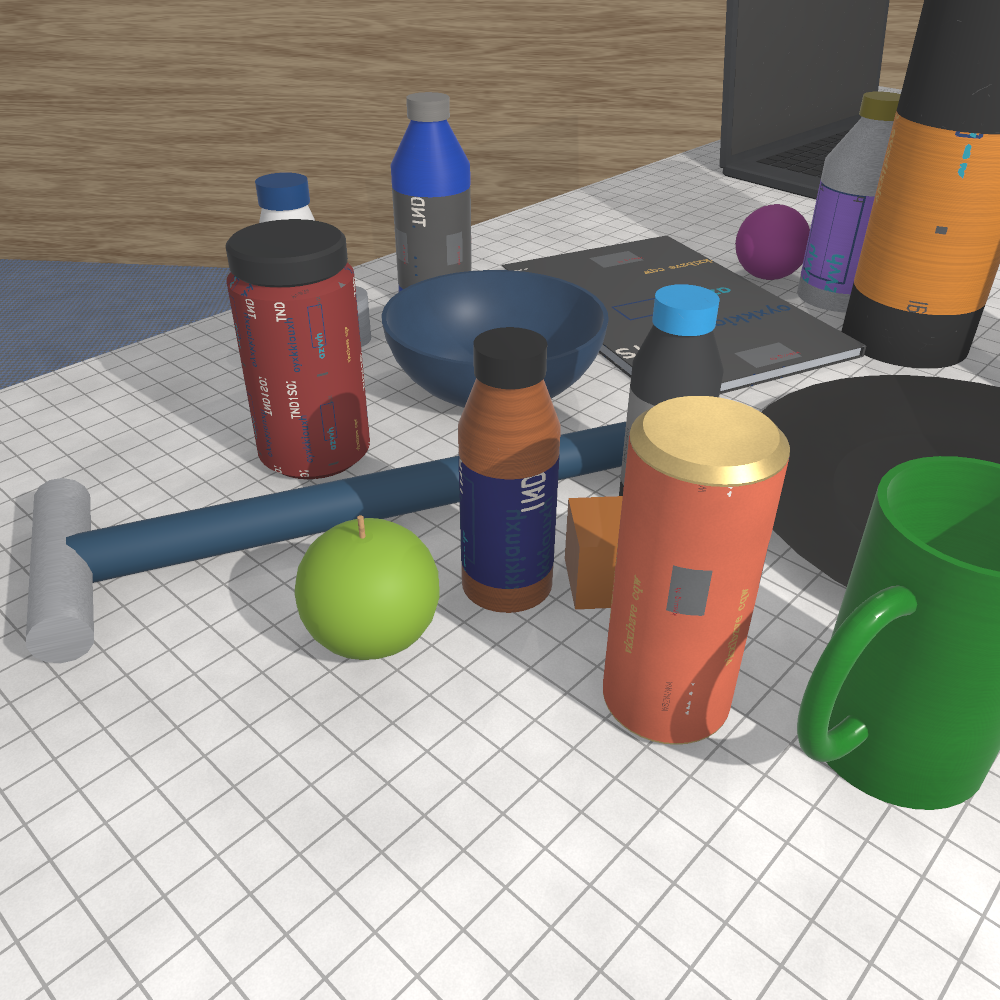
Question: i need the depth for the bottle near (508,473)
[a] 135.4 cm [b] 37.4 cm [c] 88.2 cm [d] 57.5 cm
Answer: [b] 37.4 cm

Question: From where the camera sits, does the spot at (496,861) lie nearer than the jar near (299,345)?
[a] No [b] Yes
Answer: [b] Yes

Question: I need to know which of the spot at (666,969) and the hammer near (227,531) is farther from the camera.
[a] the spot at (666,969) [b] the hammer near (227,531)
Answer: [b] the hammer near (227,531)

Question: Which object lies further away from the lens, the spot at (776,322) or the spot at (108,518)?
[a] the spot at (776,322) [b] the spot at (108,518)
Answer: [a] the spot at (776,322)

